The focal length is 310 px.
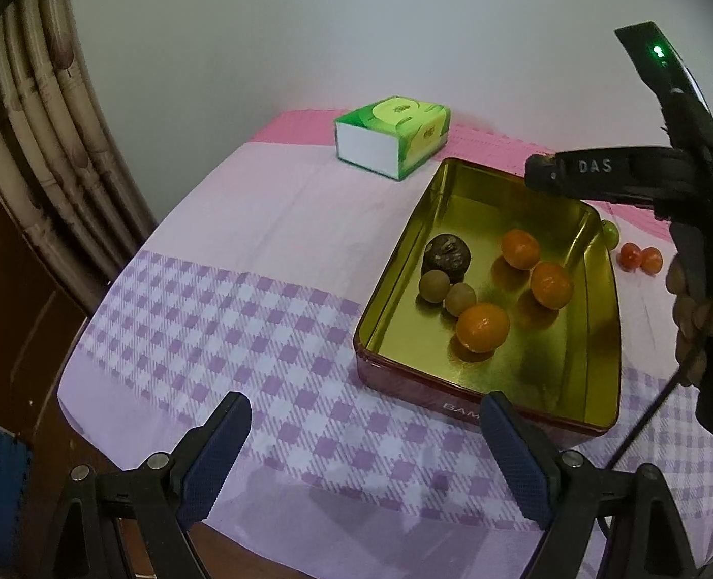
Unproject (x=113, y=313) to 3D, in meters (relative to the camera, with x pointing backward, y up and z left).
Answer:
(-0.253, -0.020, 0.252)

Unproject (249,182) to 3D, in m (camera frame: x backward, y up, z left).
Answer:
(-0.367, 0.137, 0.135)

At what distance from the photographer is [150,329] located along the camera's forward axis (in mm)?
239

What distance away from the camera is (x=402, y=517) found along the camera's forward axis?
14.9 centimetres

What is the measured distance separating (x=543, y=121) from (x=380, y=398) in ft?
1.601

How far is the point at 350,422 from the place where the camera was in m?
0.189

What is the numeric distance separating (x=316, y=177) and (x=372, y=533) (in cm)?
35.8

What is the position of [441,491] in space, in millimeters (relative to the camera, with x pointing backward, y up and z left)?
(-157, -122, -51)

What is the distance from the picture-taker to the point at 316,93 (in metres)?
0.489

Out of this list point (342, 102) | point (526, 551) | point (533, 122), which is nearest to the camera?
point (526, 551)

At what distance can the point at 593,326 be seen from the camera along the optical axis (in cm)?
20.7

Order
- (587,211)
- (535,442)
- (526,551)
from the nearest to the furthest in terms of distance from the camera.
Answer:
(535,442) → (526,551) → (587,211)

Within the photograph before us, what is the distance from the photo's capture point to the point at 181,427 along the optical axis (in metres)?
0.186

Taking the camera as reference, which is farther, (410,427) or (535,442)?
(410,427)

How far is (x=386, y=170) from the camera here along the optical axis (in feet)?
1.136

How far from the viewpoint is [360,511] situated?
0.153 metres

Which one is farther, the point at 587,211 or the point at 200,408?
the point at 587,211

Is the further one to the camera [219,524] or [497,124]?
[497,124]

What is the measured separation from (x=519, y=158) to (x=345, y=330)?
373mm

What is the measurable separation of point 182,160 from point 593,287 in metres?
0.907

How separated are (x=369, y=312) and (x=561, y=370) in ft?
0.514

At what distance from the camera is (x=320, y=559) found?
134mm

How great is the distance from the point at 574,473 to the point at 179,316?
0.288m
